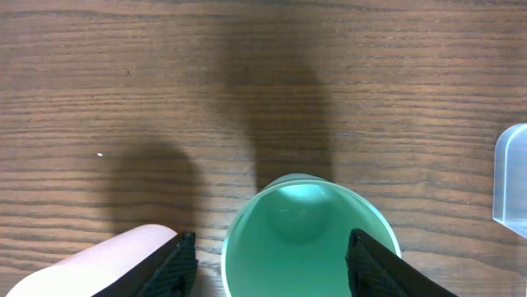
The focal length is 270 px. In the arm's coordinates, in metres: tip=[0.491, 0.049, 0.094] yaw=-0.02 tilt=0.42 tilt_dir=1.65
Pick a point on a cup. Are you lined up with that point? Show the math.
Cup: at (288, 233)
Going straight down, the gripper lands at: (269, 191)
Gap right in the picture ~ 0.014 m
Gap up in the picture ~ -0.031 m
Picture right, in the arm's axes = (cos(yaw), sin(yaw)) = (cos(-0.02), sin(-0.02)) = (1.000, -0.020)
Picture up, in the arm's axes = (-sin(yaw), cos(yaw)) = (0.020, 1.000)
Move = gap right * picture right + gap up * picture up = 0.014 * (1.000, -0.020) + (-0.031) * (0.020, 1.000) = (0.013, -0.031) m
Goal = tip + move = (0.491, 0.049) + (0.013, -0.031) = (0.504, 0.018) m
Length of the move = sqrt(0.013**2 + (-0.031)**2) = 0.034 m
Lined up (within 0.02 m)? 0.034 >= 0.02, so no
